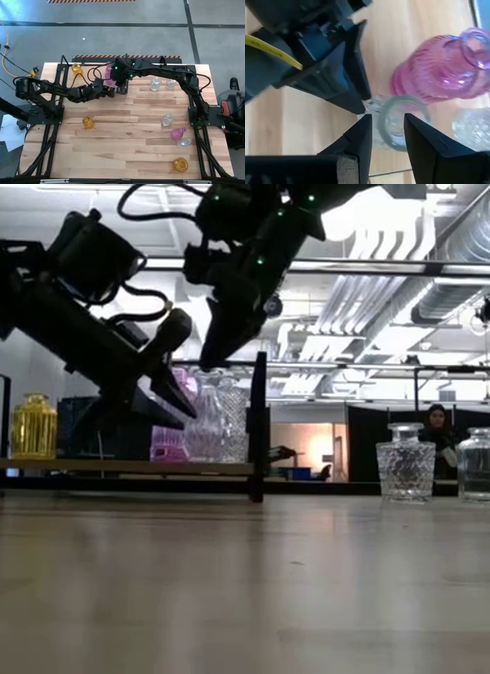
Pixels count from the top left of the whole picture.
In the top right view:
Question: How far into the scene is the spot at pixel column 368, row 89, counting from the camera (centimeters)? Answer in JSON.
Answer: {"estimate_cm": 17.2}

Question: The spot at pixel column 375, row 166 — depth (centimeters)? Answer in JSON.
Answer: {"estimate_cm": 25.2}

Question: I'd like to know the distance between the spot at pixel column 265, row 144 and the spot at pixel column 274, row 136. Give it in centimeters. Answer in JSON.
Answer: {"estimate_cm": 1.6}

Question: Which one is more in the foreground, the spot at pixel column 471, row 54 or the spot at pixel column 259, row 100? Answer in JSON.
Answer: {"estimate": "spot at pixel column 471, row 54"}

